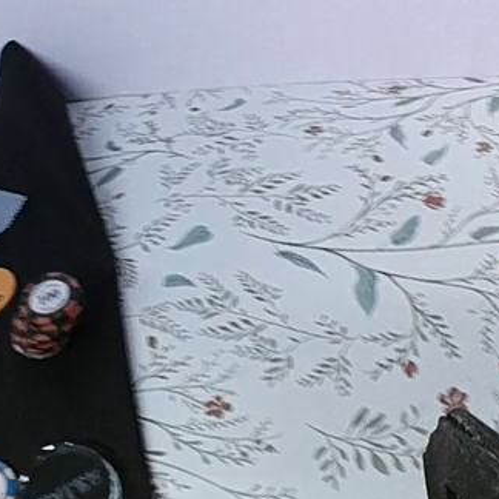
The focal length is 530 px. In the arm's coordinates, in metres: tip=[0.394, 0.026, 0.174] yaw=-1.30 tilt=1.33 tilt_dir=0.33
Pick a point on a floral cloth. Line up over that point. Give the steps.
Floral cloth: at (356, 261)
Going straight down, the gripper lands: below the image
Offset right in the image ≈ 0.062 m
Offset up in the image ≈ 0.177 m
Image right, in the arm's axes = (cos(yaw), sin(yaw)) = (cos(-1.30), sin(-1.30)) = (0.267, -0.964)
Image up, in the arm's axes = (-sin(yaw), cos(yaw)) = (0.964, 0.267)
Move = offset right × image right + offset up × image up = 0.062 × (0.267, -0.964) + 0.177 × (0.964, 0.267) = (0.187, -0.013) m
Goal = tip + move = (0.394, 0.026) + (0.187, -0.013) = (0.581, 0.013) m
Length of the move = √(0.187² + (-0.013)²) = 0.187 m
Lined up before moving (within 0.02 m)? 0.187 ≥ 0.02, so no
